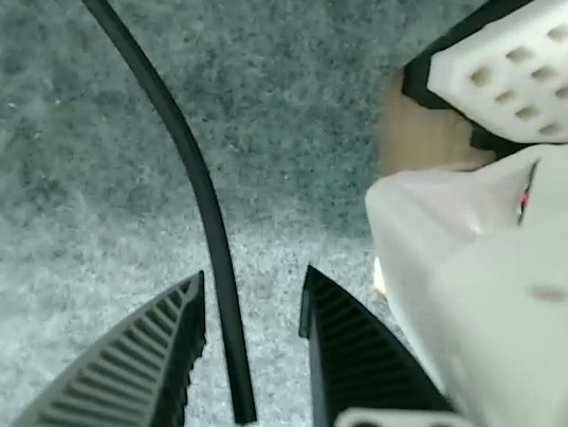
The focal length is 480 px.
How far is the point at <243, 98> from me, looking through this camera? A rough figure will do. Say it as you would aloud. one hundred twenty-nine millimetres
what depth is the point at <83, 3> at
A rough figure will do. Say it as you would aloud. one hundred thirteen millimetres
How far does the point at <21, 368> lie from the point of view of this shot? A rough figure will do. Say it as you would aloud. one hundred forty-four millimetres
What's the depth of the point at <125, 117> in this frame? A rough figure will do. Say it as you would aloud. one hundred twenty-five millimetres
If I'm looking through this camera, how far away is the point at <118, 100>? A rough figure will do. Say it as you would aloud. one hundred twenty-three millimetres
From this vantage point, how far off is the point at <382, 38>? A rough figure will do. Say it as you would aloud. one hundred thirty-one millimetres
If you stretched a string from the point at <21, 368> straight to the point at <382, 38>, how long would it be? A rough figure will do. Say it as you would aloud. one hundred forty-four millimetres
